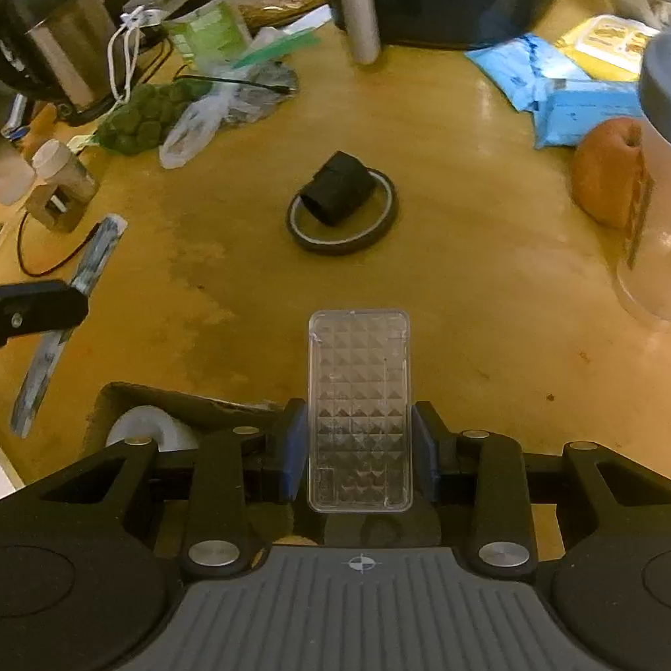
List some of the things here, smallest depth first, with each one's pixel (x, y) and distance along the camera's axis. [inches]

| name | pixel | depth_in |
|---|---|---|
| red apple | [605, 164] | 11.4 |
| blue plastic packet | [569, 109] | 14.0 |
| black cylindrical object | [343, 184] | 14.2 |
| black ring | [364, 240] | 14.3 |
| yellow plastic packet | [607, 47] | 14.9 |
| blue plastic packet | [519, 66] | 16.3 |
| white plastic bag | [202, 119] | 19.4 |

